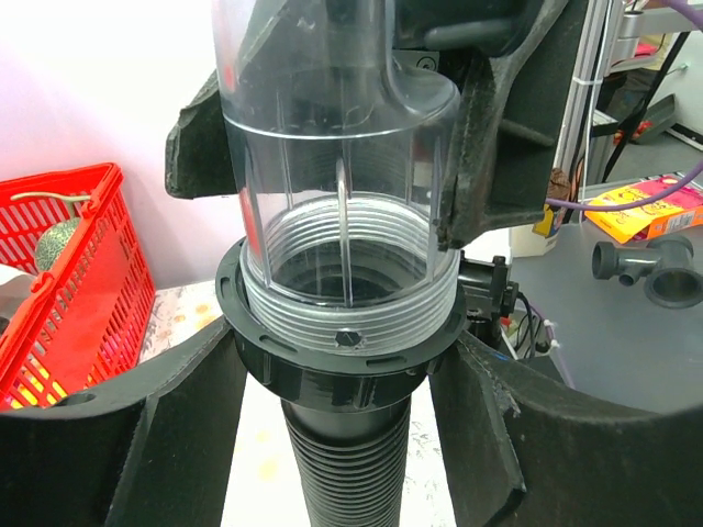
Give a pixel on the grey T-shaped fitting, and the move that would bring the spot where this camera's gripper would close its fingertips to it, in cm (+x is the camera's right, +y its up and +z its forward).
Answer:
(650, 264), offset (43.7, 2.3, 45.4)

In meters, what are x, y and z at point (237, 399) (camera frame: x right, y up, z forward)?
(-0.032, -0.040, 0.131)

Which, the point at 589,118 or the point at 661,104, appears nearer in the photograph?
the point at 589,118

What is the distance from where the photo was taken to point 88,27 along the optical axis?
562 mm

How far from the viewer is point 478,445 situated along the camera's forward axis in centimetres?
9.2

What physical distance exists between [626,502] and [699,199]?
0.89 m

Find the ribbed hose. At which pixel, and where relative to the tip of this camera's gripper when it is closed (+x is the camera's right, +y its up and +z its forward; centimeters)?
[345, 472], offset (0.2, -4.6, -1.6)

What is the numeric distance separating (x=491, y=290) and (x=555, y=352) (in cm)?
15.7

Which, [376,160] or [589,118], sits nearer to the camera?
[376,160]

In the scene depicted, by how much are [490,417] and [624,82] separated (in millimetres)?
1735

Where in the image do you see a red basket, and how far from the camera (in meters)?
[66,275], 0.461 meters

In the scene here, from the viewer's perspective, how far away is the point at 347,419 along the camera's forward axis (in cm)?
12.0

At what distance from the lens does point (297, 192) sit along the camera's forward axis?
83mm

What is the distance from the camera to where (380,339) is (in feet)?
0.32

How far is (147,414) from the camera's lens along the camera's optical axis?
0.232 ft

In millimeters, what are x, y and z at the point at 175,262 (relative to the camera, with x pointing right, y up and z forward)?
(-315, 8, 807)

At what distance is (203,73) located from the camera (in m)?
0.61

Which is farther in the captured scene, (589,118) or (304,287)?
(589,118)

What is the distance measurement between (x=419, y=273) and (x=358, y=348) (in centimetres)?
2.2

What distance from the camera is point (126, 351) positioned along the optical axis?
618 mm
